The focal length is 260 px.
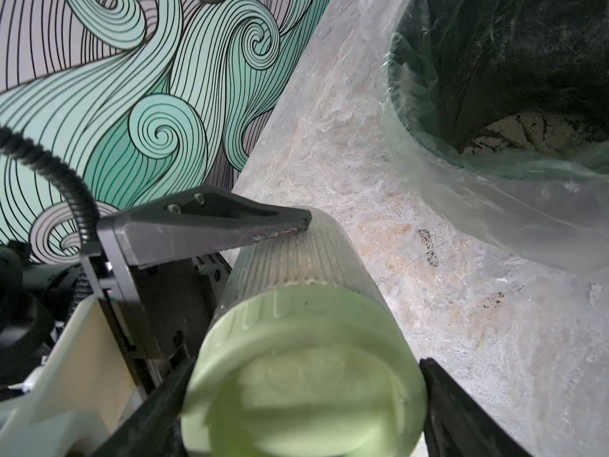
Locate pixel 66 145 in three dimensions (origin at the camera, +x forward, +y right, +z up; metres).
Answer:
(0.492, -0.453, 0.147)

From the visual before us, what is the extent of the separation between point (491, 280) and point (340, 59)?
49.2cm

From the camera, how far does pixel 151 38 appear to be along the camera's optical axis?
1.619 feet

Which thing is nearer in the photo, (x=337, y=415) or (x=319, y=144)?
(x=337, y=415)

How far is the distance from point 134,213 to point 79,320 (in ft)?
0.16

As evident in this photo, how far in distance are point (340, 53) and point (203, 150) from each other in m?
0.39

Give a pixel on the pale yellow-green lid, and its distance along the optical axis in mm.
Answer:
(304,382), 82 mm

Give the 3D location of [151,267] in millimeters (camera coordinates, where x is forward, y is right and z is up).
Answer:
(124, -73, -17)

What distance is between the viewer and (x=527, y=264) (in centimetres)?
32.1

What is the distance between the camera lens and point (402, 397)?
81 mm

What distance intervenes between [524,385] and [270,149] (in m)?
0.58

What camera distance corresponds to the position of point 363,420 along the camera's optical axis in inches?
3.49

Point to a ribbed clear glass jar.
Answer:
(300, 257)

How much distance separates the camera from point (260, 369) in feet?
0.26

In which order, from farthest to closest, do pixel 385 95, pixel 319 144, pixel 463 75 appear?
pixel 319 144 > pixel 463 75 > pixel 385 95

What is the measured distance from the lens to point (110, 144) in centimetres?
53.1

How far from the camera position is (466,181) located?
14.4cm

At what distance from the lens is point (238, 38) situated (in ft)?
1.93

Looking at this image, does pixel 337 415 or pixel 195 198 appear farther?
pixel 195 198
